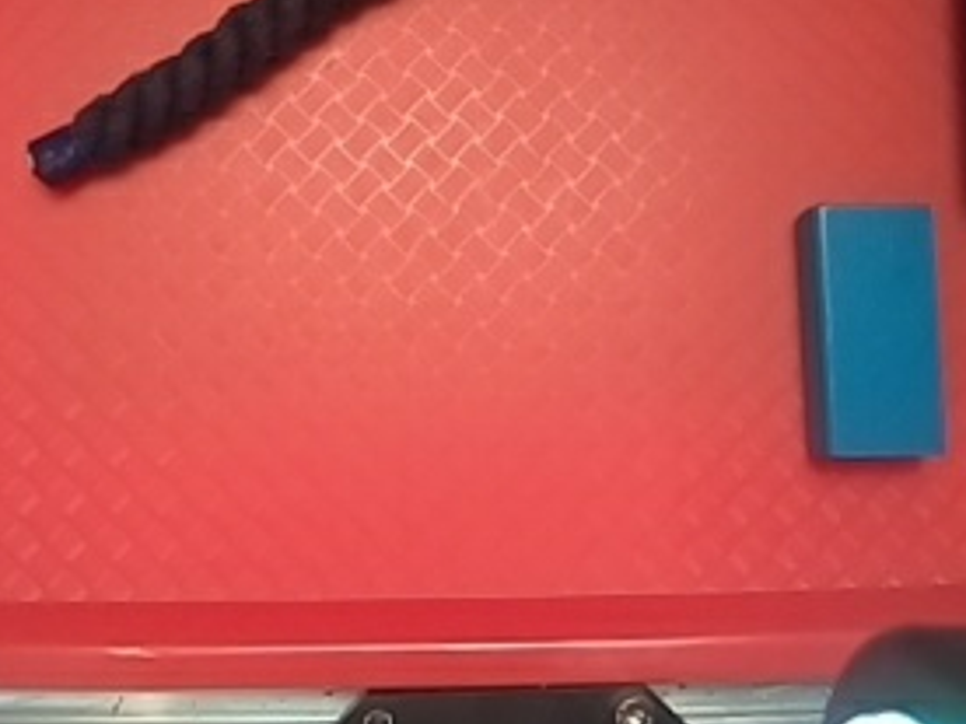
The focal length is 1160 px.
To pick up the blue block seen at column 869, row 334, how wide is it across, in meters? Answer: Looks like 0.035 m.
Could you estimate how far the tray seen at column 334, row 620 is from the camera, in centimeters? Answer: Maybe 28.5 cm.
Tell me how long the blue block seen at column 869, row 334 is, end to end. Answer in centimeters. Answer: It measures roughly 6.3 cm.
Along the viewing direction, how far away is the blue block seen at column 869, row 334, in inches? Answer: 11.3 in from the camera.
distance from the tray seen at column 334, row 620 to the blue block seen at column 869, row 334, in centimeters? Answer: That's roughly 15.2 cm.
